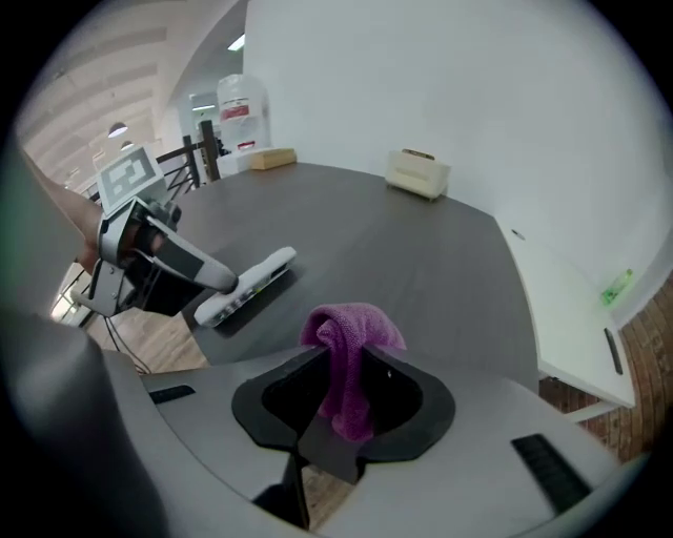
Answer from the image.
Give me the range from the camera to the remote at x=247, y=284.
~15.5cm

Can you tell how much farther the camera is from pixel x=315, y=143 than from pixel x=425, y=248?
~41.9cm

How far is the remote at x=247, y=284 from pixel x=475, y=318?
~29.7cm

